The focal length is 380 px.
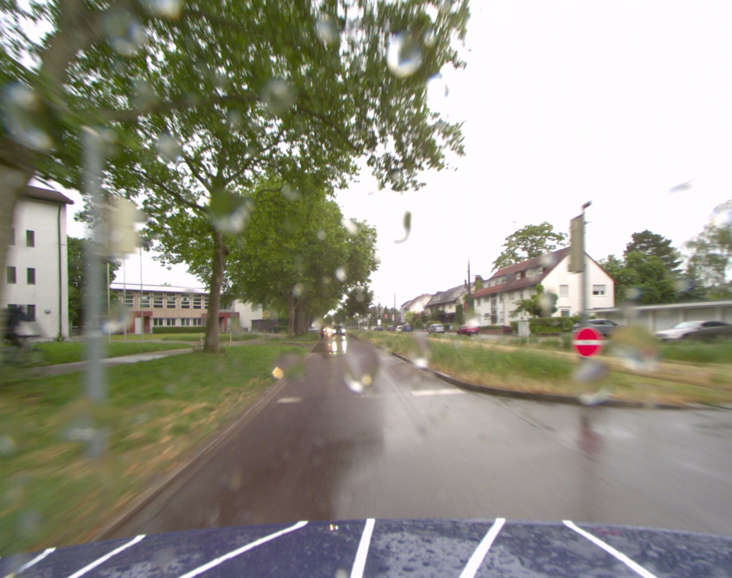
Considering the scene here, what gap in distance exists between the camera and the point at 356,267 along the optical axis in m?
39.1

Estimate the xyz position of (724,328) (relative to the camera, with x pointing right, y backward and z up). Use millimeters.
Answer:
(20970, -22069, -2359)

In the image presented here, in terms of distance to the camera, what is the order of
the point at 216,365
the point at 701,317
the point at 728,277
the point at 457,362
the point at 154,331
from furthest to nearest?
1. the point at 154,331
2. the point at 728,277
3. the point at 701,317
4. the point at 216,365
5. the point at 457,362

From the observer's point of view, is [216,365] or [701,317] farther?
[701,317]

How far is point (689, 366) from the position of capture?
1226 centimetres

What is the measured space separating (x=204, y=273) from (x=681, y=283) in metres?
77.2

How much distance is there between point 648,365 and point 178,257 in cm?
2259

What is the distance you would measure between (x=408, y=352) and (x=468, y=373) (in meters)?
7.48

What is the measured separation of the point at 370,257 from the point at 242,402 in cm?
3025

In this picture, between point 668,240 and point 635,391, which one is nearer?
point 635,391

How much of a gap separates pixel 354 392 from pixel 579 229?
6.05 m

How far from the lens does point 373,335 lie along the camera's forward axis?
1324 inches

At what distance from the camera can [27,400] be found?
6112mm

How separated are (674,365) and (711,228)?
39085 millimetres

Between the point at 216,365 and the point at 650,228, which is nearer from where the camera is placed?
the point at 216,365

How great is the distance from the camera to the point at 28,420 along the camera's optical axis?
17.9 ft

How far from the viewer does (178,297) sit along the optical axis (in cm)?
7541

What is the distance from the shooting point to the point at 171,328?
2540 inches

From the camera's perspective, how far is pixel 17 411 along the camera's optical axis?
19.0ft

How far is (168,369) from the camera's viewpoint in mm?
11521

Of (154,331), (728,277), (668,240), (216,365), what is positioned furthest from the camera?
(668,240)

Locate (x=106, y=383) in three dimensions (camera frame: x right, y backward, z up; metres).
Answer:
(-6.13, -8.97, -2.24)

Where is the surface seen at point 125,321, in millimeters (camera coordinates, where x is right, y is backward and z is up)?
(-38753, -61974, -5301)
